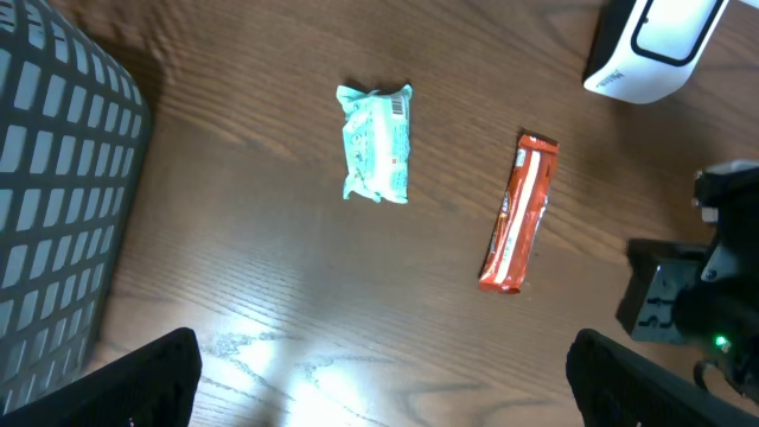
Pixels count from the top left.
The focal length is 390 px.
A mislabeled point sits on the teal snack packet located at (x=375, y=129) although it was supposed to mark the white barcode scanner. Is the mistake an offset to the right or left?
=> left
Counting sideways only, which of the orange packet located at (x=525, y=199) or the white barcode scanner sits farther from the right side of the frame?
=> the orange packet
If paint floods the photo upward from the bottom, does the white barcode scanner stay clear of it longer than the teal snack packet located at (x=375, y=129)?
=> yes
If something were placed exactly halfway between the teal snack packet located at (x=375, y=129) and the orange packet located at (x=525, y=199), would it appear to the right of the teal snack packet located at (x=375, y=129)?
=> yes
